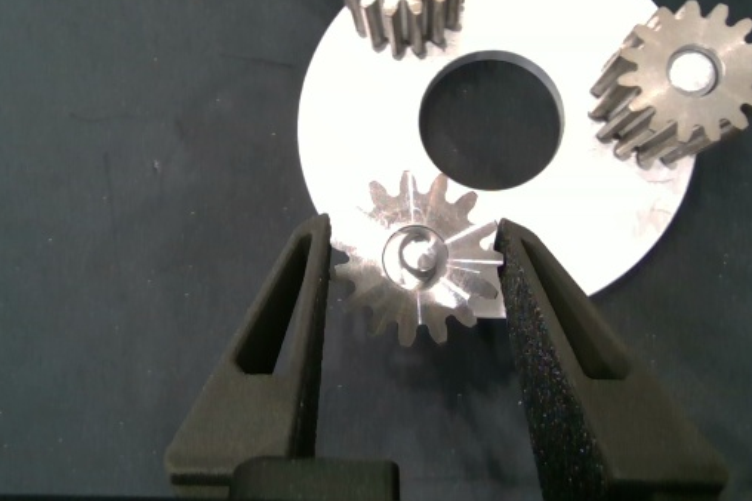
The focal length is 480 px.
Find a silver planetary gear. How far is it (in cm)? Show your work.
Pixel: (674, 89)
Endpoints: (648, 22), (711, 143)
Span in pixels = sqrt((711 - 648)^2 + (143 - 22)^2) = 136 px
Actual span ≈ 4.1 cm
Depth = focal length * actual span / span in pixels = 480 * 4.1 / 136 = 14.5 cm
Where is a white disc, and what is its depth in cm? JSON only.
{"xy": [598, 205], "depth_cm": 17.0}
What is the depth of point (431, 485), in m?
0.172
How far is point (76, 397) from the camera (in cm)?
18.4
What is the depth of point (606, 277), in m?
0.168
